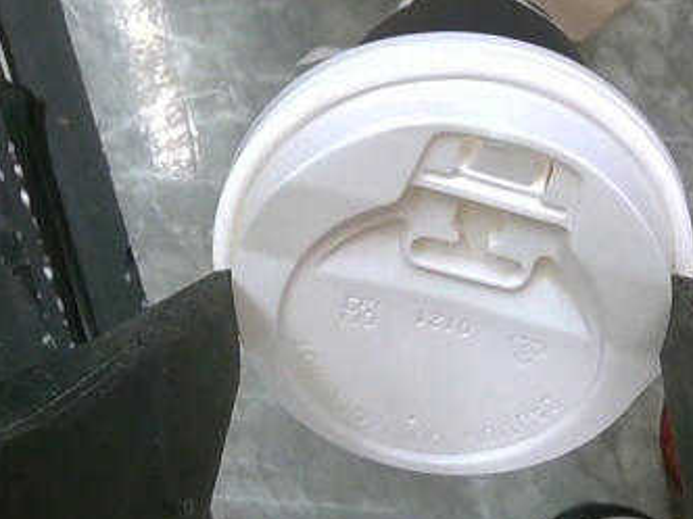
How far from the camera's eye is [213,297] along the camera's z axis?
0.455ft

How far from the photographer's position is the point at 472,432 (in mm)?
158

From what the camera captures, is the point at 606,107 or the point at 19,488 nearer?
the point at 19,488

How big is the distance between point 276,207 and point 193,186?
291mm

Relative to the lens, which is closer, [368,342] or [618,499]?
[368,342]

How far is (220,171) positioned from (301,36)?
0.258 ft

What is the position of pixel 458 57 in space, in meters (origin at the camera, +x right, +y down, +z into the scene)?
(0.018, -0.032, 0.128)

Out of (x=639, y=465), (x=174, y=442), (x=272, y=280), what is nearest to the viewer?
(x=174, y=442)

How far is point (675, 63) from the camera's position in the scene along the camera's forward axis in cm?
40.0

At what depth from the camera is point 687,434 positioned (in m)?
0.123

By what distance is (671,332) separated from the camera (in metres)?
0.133

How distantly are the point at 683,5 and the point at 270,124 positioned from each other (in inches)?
13.26

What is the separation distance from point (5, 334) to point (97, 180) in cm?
8.5

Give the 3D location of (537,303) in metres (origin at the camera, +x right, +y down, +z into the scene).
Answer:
(0.033, 0.008, 0.142)

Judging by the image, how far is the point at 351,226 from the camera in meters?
0.138

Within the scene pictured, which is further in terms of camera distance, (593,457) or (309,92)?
(593,457)

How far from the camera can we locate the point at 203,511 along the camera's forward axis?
0.442 ft

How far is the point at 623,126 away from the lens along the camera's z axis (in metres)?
0.129

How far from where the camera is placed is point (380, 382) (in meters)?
0.155

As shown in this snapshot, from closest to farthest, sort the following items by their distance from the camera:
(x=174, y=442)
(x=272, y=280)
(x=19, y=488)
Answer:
1. (x=19, y=488)
2. (x=174, y=442)
3. (x=272, y=280)

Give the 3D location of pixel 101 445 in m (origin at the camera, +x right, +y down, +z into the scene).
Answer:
(-0.027, 0.021, 0.101)
